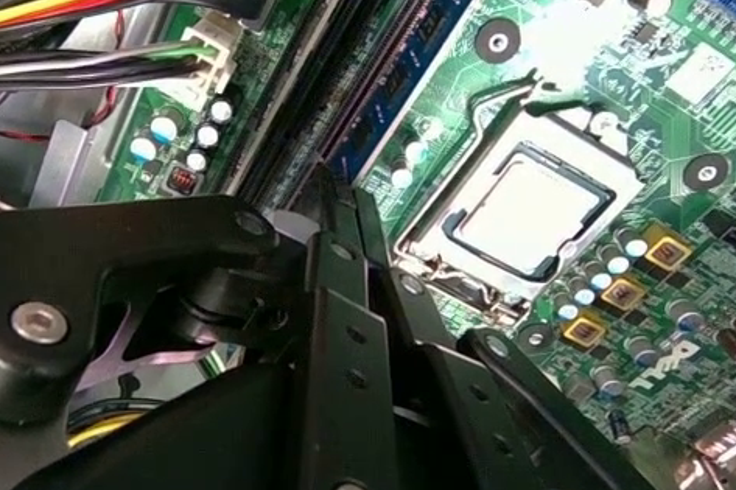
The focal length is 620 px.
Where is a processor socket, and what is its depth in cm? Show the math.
Position in the image: (539, 189)
Edges: (438, 286), (588, 135)
Size in pixels = √((588 − 438)² + (286 − 135)²) = 213 px
Actual size ≈ 6.5 cm
Distance from the camera = focal length × actual size / size in pixels = 620 × 6.5 / 213 = 18.9 cm
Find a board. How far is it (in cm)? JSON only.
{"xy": [694, 91], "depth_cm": 16.6}
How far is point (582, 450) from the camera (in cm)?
10.2
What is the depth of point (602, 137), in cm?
17.3
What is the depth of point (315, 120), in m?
0.178
